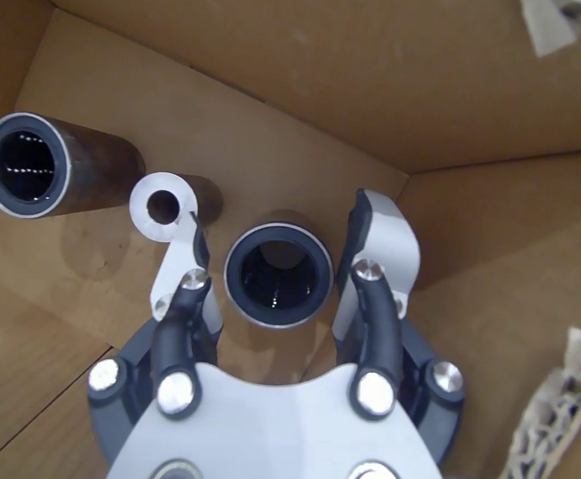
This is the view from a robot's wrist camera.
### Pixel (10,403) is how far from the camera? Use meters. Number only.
0.136

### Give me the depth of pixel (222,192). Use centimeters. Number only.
18.3

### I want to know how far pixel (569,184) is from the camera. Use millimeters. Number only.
69

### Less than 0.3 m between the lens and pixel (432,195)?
yes

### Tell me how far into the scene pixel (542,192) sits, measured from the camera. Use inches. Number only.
3.0

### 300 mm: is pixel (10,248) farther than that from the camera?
no

